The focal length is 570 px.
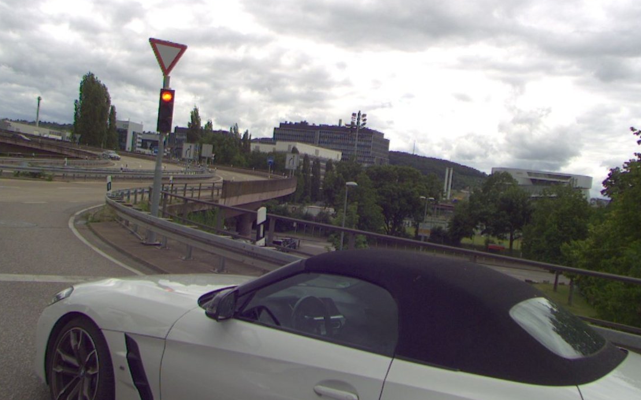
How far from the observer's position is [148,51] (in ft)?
40.6

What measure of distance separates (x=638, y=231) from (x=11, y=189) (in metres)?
27.2

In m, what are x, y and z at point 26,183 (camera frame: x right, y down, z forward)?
(-16.11, -0.86, 31.18)

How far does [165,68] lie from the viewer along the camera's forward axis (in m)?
12.5

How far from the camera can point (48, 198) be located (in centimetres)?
2385

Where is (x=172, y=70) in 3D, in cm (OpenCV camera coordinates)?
(-329, -277, 1270)

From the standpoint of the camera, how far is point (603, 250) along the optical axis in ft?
73.2

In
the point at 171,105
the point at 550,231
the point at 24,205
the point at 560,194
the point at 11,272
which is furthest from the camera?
the point at 560,194

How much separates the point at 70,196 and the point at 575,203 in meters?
43.1

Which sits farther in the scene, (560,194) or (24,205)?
(560,194)

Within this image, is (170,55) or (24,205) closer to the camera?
(170,55)

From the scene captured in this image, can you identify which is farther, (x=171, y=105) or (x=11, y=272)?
(x=171, y=105)

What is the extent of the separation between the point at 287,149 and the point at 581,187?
2909 cm

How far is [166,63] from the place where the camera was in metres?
12.5

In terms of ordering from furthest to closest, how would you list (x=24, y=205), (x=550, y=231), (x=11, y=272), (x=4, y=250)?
1. (x=550, y=231)
2. (x=24, y=205)
3. (x=4, y=250)
4. (x=11, y=272)

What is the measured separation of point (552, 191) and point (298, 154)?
30.8 metres

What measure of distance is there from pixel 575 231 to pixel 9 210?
4616 centimetres

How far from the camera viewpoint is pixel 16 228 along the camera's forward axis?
12959 millimetres

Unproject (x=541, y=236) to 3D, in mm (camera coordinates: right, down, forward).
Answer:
(22683, 3656, 58428)

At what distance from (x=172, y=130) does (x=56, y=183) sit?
85.0 ft

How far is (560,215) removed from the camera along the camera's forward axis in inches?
2070

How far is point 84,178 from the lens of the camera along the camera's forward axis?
4261 centimetres

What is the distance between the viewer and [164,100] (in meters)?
12.1
